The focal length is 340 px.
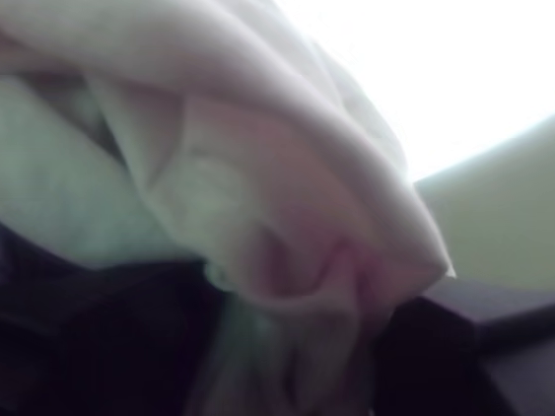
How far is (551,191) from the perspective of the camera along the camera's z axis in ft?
1.910

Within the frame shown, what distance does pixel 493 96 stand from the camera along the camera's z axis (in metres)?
0.482

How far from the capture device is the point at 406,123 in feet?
1.767

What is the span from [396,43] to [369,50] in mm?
45

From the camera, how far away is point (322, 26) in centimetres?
43.2

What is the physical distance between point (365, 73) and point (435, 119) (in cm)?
15.6

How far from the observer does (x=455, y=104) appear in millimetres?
502

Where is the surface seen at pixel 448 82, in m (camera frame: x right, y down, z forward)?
(0.281, -0.199, 0.476)

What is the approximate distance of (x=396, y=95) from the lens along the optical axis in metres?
0.500

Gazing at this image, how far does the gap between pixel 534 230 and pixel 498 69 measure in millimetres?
440

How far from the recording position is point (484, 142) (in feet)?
1.785

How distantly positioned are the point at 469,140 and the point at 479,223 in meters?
0.217

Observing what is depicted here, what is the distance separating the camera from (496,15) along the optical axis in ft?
1.254

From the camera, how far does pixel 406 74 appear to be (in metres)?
0.472

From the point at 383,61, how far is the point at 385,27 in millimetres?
56

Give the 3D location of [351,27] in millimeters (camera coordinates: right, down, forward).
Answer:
(108, -257, 427)

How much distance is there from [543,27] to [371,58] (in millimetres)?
334

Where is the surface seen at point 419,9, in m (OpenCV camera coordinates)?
(0.208, -0.281, 0.396)
